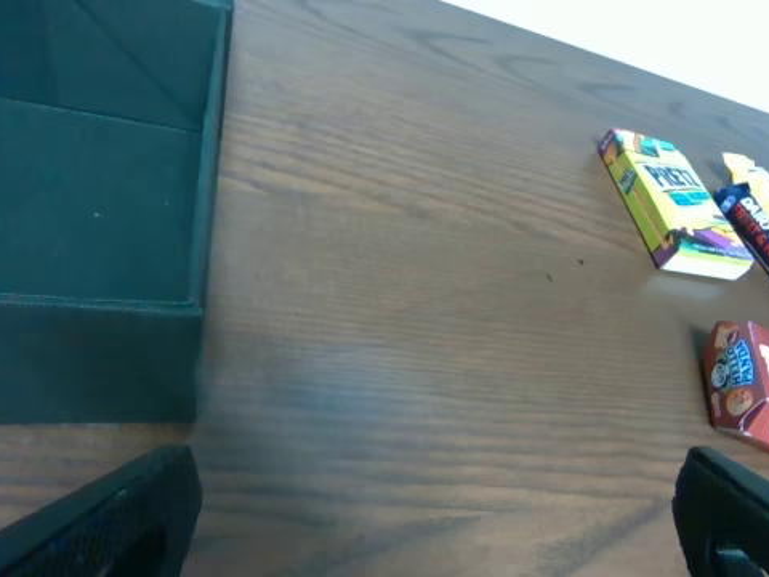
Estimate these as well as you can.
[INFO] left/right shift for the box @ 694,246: 19 cm right
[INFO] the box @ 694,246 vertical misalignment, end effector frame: 7 cm down
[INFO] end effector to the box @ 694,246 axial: 29 cm
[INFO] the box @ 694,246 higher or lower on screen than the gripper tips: higher
